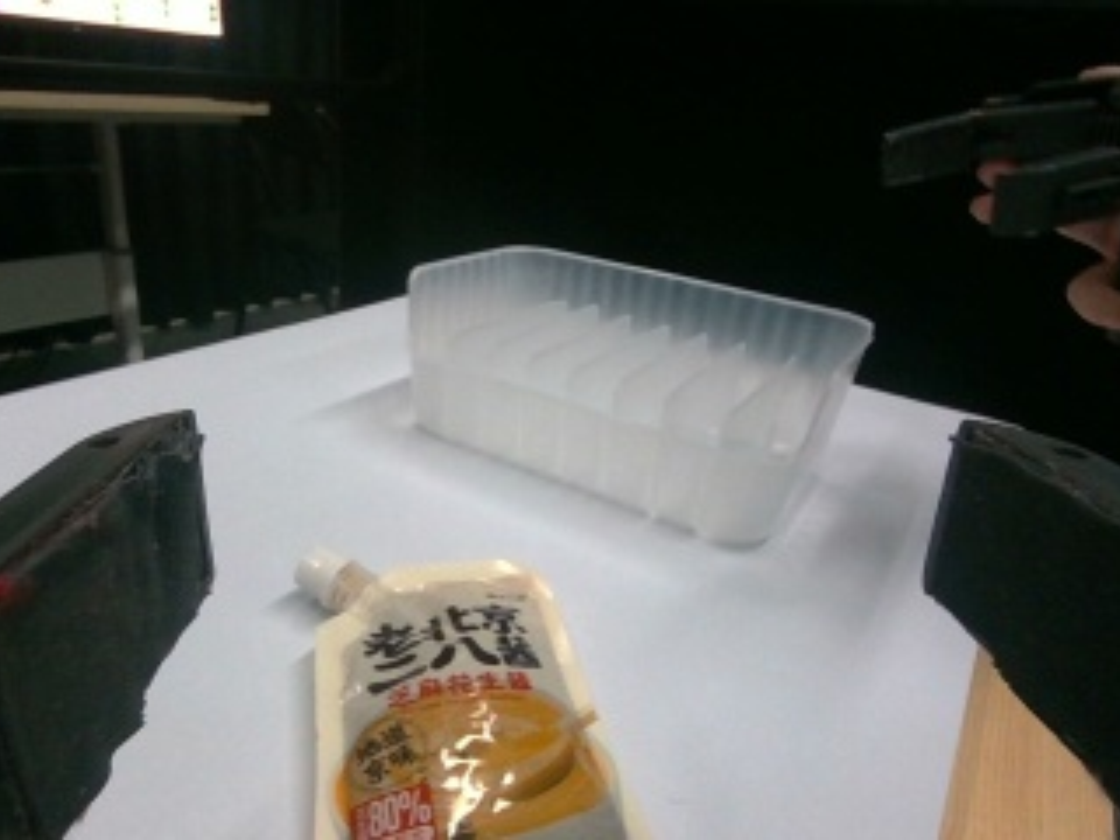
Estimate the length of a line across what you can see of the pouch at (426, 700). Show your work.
True span ≈ 8.8 cm
Opposite edges: (316, 700), (586, 700)
Span in pixels = 586 - 316 = 270 px
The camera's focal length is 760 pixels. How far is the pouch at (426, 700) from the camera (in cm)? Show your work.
Depth = focal length × true span / span in pixels = 760 × 8.8 / 270 = 24.8 cm
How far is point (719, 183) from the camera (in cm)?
101.2
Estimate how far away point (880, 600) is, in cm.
33.4
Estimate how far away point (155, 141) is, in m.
2.215
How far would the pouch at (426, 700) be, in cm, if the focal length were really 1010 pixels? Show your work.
Depth = focal length × true span / span in pixels = 1010 × 8.8 / 270 = 32.9 cm
